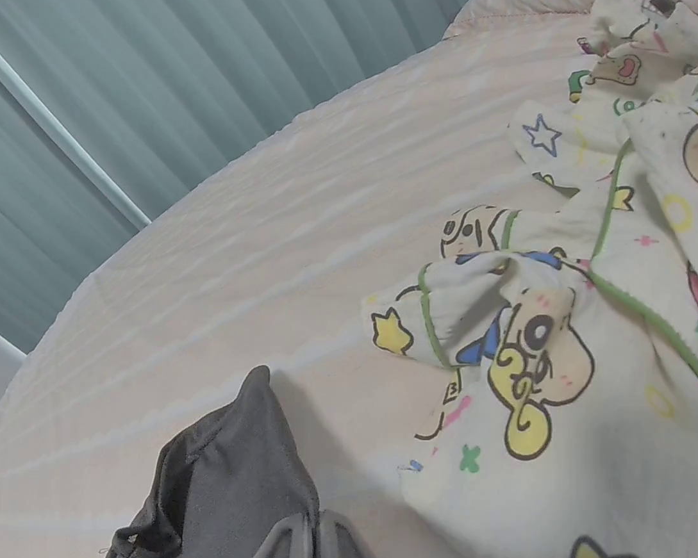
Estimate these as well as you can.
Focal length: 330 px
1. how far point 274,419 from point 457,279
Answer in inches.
3.8 inches.
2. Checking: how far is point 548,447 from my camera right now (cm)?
7.3 centimeters.
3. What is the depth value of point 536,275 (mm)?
88 millimeters.
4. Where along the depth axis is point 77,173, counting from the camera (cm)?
118.0 centimeters.
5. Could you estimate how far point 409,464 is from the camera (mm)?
106 millimeters.
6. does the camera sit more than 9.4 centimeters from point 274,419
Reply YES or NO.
YES.
